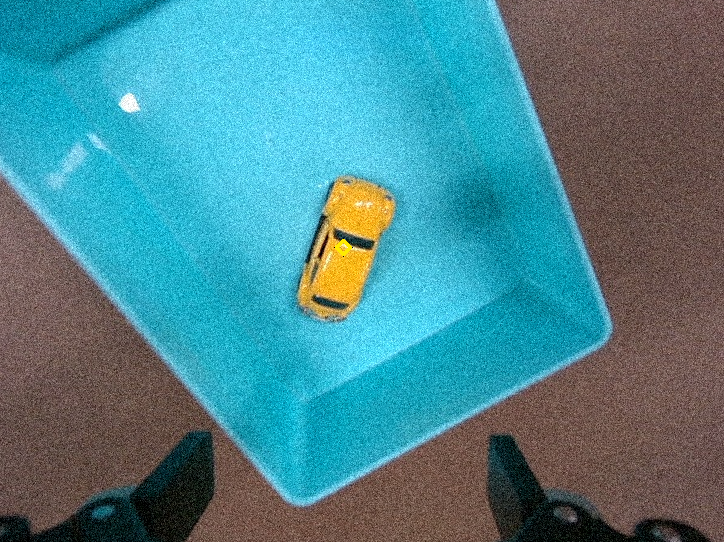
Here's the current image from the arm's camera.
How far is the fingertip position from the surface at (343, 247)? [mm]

178

